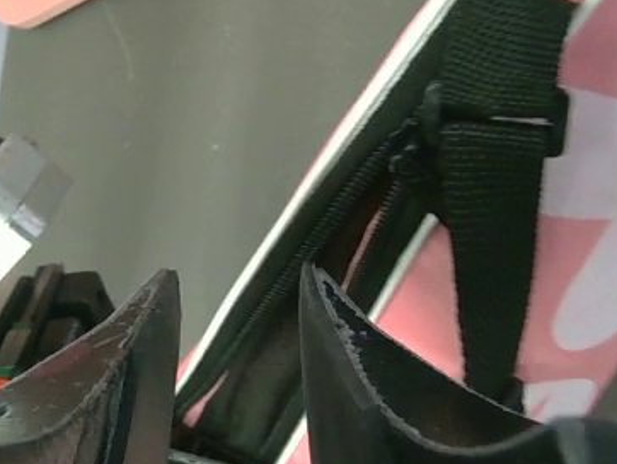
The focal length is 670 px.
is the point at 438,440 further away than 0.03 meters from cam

yes

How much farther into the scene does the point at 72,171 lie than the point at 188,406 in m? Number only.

0.383

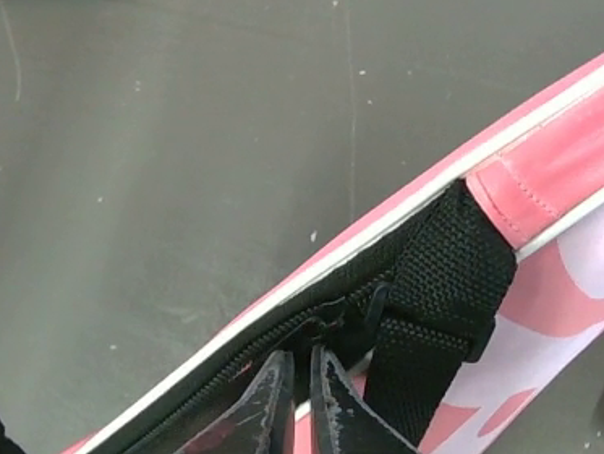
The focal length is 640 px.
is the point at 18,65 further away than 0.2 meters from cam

yes

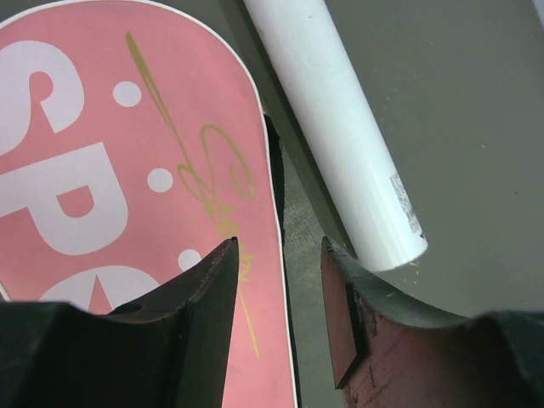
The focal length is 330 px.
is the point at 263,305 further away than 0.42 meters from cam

no

